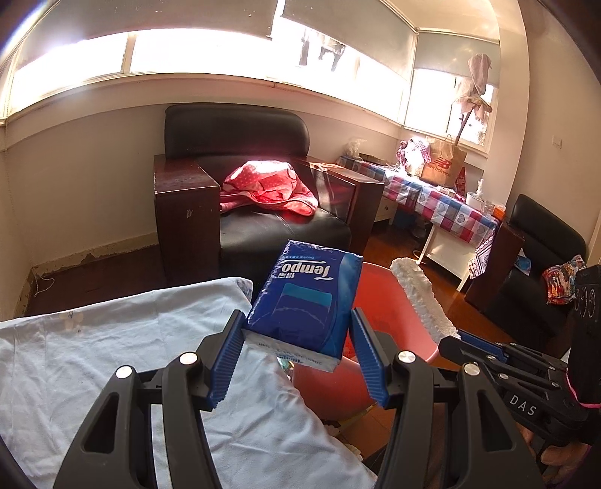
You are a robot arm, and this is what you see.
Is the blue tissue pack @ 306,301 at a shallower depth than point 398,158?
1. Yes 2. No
1
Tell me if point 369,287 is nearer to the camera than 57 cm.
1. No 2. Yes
2
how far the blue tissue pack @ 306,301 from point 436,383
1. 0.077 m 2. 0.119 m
1
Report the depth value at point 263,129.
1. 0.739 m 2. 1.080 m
2
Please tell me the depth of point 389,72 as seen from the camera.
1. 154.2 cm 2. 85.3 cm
1
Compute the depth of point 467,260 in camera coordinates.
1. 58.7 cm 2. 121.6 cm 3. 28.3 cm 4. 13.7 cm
2
